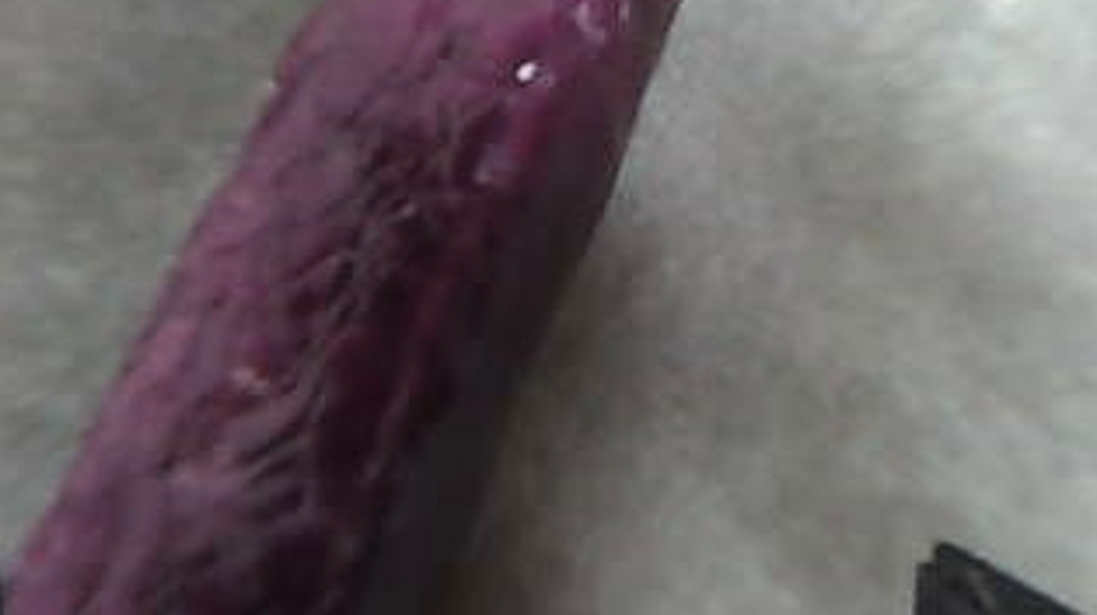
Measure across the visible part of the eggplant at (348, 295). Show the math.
Real span ≈ 3.7 cm
Opposite edges: (191, 230), (520, 367)
Apparent span = √((520 − 191)² + (367 − 230)²) = 356 px
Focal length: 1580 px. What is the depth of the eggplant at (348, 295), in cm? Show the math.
Distance from the camera = focal length × real span / apparent span = 1580 × 3.7 / 356 = 16.4 cm
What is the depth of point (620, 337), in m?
0.182
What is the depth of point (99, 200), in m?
0.197
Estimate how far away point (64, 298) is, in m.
0.197
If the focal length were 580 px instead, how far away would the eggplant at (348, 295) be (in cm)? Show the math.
Distance from the camera = focal length × real span / apparent span = 580 × 3.7 / 356 = 6.0 cm
